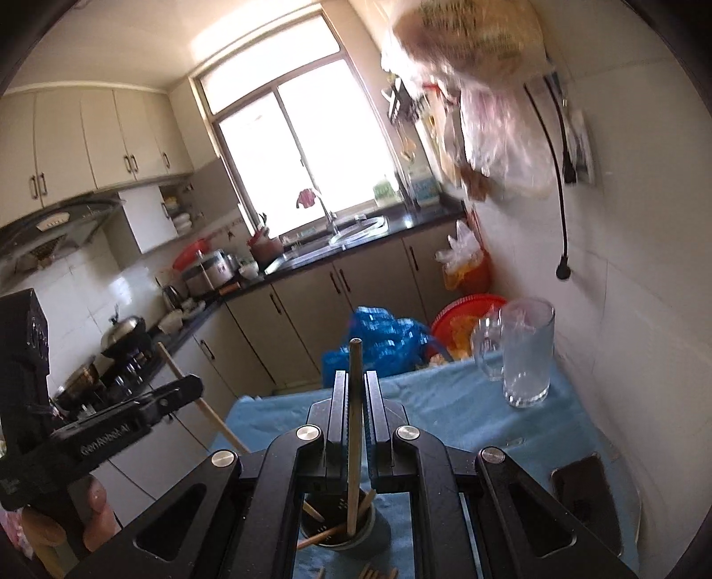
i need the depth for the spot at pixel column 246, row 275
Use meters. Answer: 1.61
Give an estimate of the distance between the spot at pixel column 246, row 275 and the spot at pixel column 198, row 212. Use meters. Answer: 0.79
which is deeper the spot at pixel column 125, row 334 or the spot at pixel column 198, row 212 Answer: spot at pixel column 198, row 212
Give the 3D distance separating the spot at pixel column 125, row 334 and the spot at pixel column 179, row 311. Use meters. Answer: 0.45
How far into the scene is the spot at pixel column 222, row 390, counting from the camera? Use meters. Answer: 1.32
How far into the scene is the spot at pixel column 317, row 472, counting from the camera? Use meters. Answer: 0.07
